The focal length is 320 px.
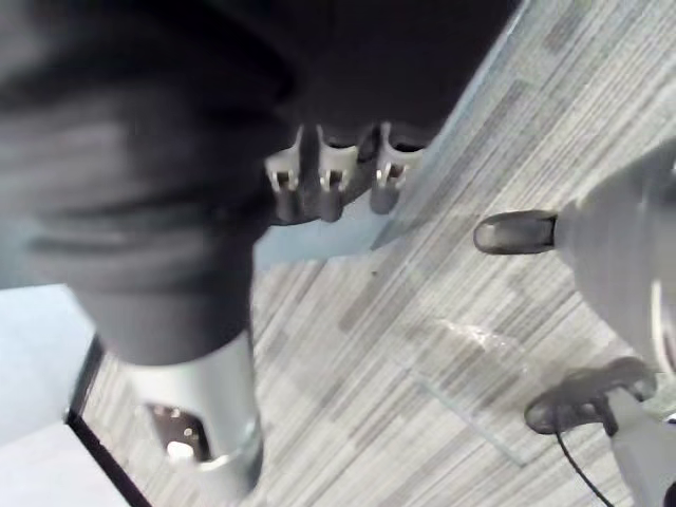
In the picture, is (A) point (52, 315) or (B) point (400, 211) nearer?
(B) point (400, 211)

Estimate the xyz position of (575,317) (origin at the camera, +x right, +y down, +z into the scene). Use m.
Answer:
(0.386, 0.082, 0.496)

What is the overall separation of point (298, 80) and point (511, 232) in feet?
1.767

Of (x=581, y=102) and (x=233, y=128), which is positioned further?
(x=581, y=102)

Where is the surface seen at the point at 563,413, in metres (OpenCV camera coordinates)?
(0.386, 0.244, 0.518)

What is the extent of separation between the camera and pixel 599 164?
45.7 cm

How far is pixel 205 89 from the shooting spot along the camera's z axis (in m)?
0.045

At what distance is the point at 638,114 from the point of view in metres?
0.431

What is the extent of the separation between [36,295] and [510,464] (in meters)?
1.087

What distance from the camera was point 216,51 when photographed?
0.146 ft

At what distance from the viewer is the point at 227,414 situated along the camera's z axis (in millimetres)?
73

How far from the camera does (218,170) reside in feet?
0.168

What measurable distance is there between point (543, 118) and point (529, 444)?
0.539 metres

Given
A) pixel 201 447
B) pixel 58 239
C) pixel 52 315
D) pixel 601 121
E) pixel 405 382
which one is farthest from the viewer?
pixel 52 315

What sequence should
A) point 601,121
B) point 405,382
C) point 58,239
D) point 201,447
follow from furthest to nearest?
point 405,382 → point 601,121 → point 201,447 → point 58,239

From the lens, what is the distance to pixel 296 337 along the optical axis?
2.390ft

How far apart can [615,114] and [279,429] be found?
891mm

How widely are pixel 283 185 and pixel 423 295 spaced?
49.8cm

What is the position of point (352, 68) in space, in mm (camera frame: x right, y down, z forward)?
(5, -40, 64)

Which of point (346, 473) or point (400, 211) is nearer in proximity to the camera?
point (400, 211)

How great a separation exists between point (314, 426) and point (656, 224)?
75.4 centimetres

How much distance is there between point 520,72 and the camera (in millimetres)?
481

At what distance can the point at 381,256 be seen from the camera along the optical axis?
0.614 meters
